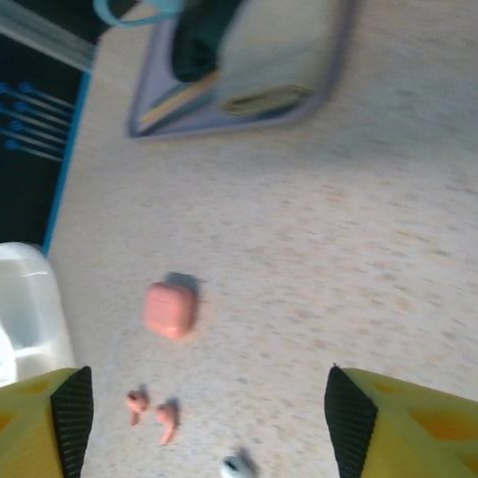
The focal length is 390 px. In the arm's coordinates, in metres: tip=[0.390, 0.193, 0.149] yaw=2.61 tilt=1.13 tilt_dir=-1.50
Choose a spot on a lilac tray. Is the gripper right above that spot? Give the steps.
Lilac tray: at (157, 80)
Where the gripper would land: (443, 390)
Error right in the picture ≈ -0.237 m
Error up in the picture ≈ 0.351 m
Picture right, in the arm's axes = (cos(yaw), sin(yaw)) = (cos(2.61), sin(2.61)) = (-0.862, 0.507)
Picture up, in the arm's axes = (-sin(yaw), cos(yaw)) = (-0.507, -0.862)
Move = error right × picture right + error up × picture up = -0.237 × (-0.862, 0.507) + 0.351 × (-0.507, -0.862) = (0.026, -0.423) m
Goal = tip + move = (0.390, 0.193) + (0.026, -0.423) = (0.416, -0.230) m
Length of the move = √(0.026² + (-0.423)²) = 0.424 m
Lined up (within 0.02 m)? 0.424 ≥ 0.02, so no
